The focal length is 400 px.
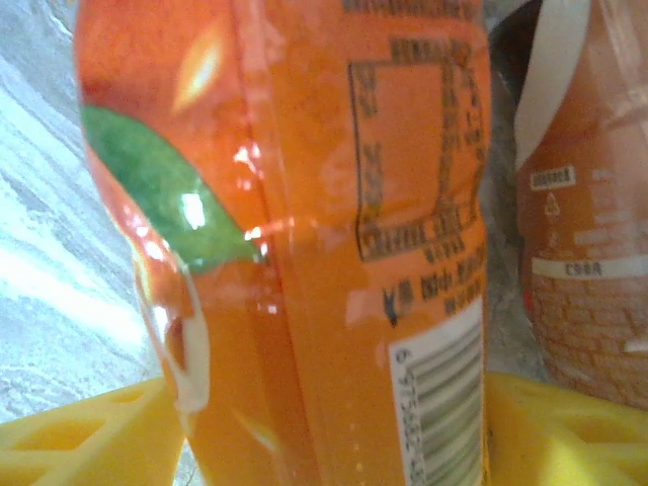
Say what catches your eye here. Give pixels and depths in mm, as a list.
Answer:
- orange bottle [334, 203]: 48 mm

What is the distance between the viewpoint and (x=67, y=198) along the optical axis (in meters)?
0.097

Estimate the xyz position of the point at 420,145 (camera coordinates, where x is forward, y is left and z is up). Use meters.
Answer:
(0.053, -0.013, 0.013)

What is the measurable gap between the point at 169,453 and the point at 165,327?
0.157ft

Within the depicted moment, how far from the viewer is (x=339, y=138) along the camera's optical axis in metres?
0.048

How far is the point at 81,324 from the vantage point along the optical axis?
0.103 metres

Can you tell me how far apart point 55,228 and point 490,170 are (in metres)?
0.114

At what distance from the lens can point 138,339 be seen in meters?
0.105

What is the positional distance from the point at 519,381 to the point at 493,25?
85 millimetres

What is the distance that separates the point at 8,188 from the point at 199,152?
7.8 cm

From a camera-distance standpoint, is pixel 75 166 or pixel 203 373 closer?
pixel 203 373

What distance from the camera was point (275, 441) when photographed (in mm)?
53

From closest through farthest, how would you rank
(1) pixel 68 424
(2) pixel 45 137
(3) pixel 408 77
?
(3) pixel 408 77 → (1) pixel 68 424 → (2) pixel 45 137

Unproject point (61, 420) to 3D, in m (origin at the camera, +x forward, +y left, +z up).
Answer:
(0.071, 0.048, -0.032)

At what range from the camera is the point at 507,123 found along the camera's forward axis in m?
0.105

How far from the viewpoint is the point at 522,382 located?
82mm

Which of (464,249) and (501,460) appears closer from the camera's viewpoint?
(464,249)

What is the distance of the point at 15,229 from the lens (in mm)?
97
